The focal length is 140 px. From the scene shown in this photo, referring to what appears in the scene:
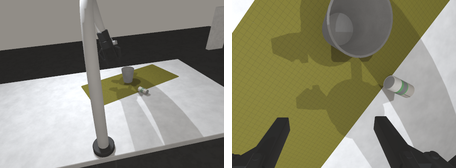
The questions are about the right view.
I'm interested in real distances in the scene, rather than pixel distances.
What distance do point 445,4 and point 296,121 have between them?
417mm

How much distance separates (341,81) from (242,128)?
0.694 ft

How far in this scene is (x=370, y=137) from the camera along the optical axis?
1.185ft

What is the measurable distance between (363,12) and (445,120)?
0.415m

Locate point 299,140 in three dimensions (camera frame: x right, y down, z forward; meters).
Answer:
(-0.098, 0.123, 0.293)

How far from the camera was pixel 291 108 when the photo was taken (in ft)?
0.884

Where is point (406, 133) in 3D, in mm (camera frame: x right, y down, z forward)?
(172, 139, 401)

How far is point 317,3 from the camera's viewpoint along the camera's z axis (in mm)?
239

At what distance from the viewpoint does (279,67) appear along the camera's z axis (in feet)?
0.798

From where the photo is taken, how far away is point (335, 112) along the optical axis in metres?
0.306

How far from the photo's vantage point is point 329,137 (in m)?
0.318

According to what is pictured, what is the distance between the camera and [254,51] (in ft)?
0.728

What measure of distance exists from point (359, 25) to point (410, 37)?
141mm

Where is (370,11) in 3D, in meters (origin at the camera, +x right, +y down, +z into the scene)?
(0.040, -0.108, 0.212)

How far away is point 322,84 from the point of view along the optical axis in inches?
11.00

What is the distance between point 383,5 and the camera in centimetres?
18.9

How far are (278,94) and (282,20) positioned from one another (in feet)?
0.436
